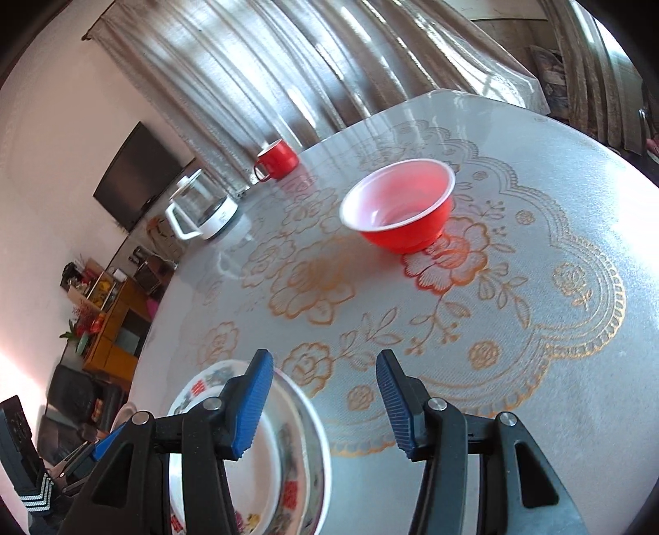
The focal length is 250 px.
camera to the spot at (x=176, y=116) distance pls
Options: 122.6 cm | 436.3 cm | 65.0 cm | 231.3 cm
122.6 cm
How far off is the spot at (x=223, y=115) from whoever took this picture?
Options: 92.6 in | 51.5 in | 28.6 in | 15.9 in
51.5 in
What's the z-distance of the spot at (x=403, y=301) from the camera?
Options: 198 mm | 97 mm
198 mm
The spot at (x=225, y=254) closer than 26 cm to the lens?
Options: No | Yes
No
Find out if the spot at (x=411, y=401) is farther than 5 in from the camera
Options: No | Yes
No
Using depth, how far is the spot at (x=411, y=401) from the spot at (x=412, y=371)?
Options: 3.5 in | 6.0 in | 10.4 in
3.5 in
